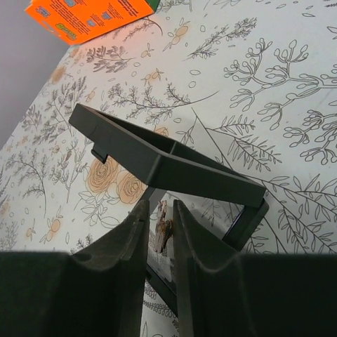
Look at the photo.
[INFO] the brooch @ [163, 231] depth (from camera) (m): 0.150
